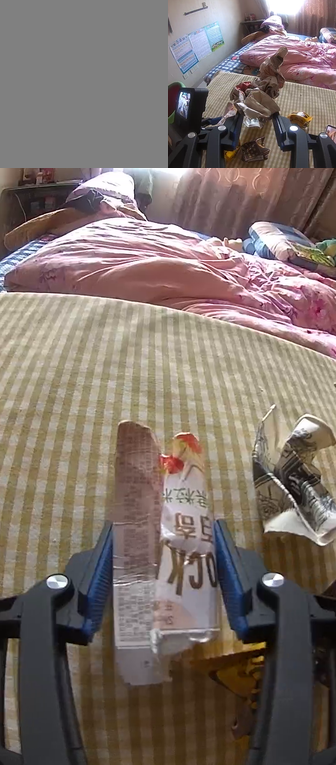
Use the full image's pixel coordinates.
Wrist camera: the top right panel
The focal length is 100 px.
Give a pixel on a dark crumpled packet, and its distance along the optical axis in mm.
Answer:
[255, 151], 173 mm

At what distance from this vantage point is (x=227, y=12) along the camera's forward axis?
6.182 ft

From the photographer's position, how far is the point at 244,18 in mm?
2433

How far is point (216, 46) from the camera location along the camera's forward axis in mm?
1962

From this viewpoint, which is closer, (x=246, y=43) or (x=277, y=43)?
(x=277, y=43)

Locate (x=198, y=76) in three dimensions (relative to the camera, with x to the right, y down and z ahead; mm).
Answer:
(-1002, -148, 1743)

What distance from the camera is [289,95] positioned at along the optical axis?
311 mm

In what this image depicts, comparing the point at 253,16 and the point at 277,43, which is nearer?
the point at 277,43

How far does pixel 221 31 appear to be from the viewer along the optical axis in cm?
191.9

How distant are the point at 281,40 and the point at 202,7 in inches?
61.22

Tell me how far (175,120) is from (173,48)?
1596mm

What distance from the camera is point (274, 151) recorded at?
0.195 m

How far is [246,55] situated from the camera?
3.375 ft

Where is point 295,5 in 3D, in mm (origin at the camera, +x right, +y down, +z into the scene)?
(969, -1835, 1708)

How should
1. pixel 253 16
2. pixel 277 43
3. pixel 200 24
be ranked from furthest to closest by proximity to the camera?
pixel 253 16, pixel 200 24, pixel 277 43

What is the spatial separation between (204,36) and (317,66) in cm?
184.6

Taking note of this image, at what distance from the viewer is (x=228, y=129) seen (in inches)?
3.06

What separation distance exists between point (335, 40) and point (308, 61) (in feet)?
2.467
